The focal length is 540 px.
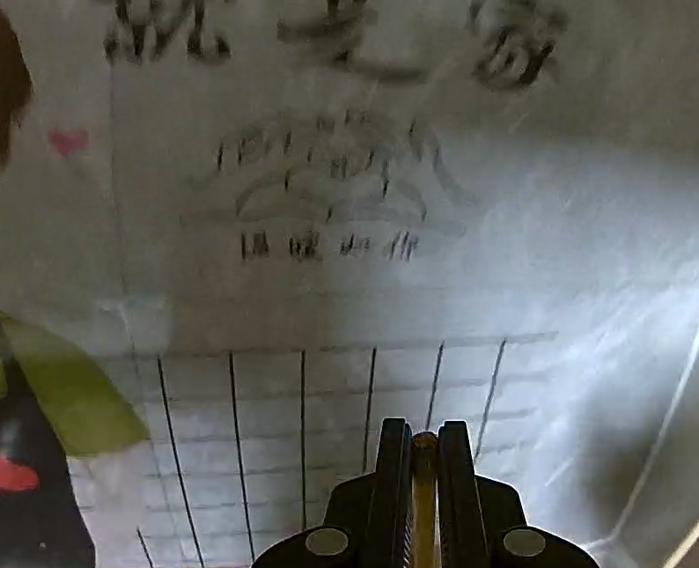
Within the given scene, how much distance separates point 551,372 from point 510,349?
0.044m

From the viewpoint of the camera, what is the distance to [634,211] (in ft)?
1.001

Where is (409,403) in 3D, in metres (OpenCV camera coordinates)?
(0.037, 0.075, 0.333)

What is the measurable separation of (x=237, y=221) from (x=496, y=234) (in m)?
0.141

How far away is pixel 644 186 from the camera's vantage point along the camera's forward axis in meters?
0.299

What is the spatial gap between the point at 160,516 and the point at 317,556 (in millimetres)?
317

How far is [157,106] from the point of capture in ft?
0.761

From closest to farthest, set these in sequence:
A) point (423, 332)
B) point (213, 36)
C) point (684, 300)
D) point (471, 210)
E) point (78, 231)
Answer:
point (213, 36) → point (78, 231) → point (471, 210) → point (423, 332) → point (684, 300)

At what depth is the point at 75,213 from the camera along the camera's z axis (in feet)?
0.801

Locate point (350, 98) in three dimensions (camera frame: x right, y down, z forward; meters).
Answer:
(-0.001, -0.088, 0.248)

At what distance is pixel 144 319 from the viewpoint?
0.275 metres

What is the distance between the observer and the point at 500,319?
319 mm

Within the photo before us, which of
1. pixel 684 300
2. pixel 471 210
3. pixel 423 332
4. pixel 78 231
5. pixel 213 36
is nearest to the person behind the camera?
pixel 213 36

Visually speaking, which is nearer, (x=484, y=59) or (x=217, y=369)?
(x=484, y=59)

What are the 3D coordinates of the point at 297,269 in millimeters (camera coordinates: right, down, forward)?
(-27, -7, 280)

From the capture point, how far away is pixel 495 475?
1.250 ft

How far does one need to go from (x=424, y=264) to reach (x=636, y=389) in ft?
0.722

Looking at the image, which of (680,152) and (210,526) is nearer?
(680,152)

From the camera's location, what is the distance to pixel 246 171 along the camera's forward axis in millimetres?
254

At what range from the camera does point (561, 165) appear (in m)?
0.283

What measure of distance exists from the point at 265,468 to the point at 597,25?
333mm

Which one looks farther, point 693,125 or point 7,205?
point 693,125

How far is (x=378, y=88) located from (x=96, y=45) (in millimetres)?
137
